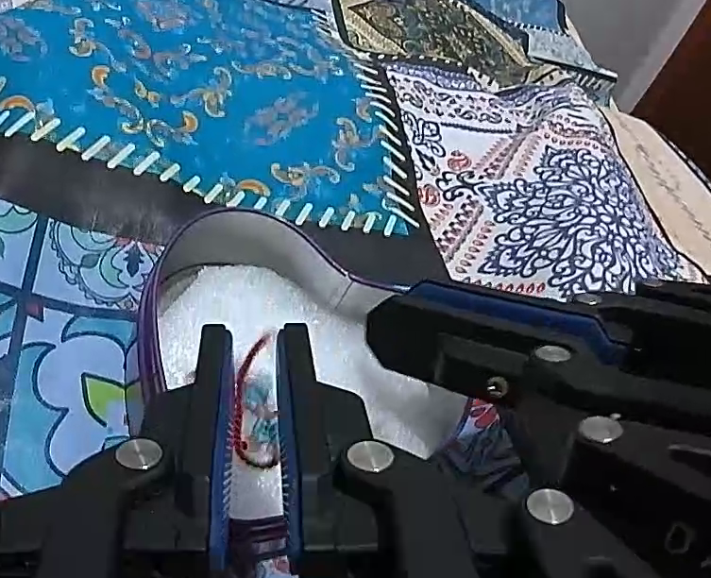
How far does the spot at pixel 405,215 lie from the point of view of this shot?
Roughly 267 millimeters from the viewpoint.
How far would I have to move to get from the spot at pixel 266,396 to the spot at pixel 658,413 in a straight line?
Estimated: 98 millimeters.
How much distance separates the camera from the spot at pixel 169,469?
Somewhere near 77 millimeters.
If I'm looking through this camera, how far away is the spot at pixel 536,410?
About 99 millimeters from the camera.
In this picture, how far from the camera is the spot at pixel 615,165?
301 millimeters, roughly.
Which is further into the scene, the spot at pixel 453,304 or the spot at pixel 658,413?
The spot at pixel 453,304, it's more distant.
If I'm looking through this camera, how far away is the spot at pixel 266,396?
Depth: 151 millimeters.
